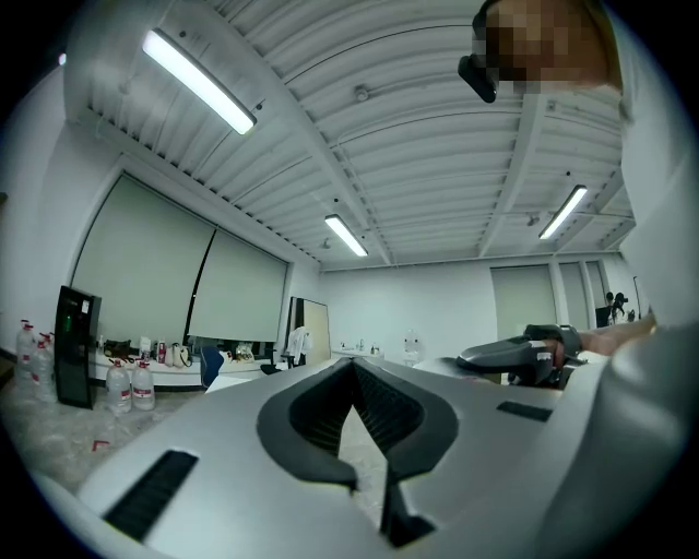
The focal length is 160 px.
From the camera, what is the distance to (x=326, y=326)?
3.985m

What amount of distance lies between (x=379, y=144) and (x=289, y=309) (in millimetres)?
3407

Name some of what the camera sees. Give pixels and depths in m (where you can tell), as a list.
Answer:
- black cabinet (76, 344)
- blue chair (210, 366): 1.397 m

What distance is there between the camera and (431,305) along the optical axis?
3.262m

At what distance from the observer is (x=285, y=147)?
143.3cm

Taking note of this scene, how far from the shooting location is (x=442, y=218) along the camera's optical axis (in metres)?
2.360

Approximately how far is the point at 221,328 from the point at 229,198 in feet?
7.069

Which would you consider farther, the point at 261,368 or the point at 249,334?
the point at 249,334

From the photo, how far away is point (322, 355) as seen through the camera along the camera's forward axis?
11.680ft

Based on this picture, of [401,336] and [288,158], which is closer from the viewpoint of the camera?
[288,158]

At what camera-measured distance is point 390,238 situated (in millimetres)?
3117

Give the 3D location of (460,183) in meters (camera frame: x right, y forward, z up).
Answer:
(1.377, 1.672, 1.166)

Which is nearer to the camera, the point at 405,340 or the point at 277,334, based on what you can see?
the point at 405,340

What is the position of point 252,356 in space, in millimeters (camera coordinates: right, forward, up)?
(-1864, 2727, -1527)

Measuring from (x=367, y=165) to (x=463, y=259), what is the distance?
277.1 centimetres

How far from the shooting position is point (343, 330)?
3.897 meters

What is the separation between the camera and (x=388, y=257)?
3.449 m

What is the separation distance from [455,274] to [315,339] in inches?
134.99
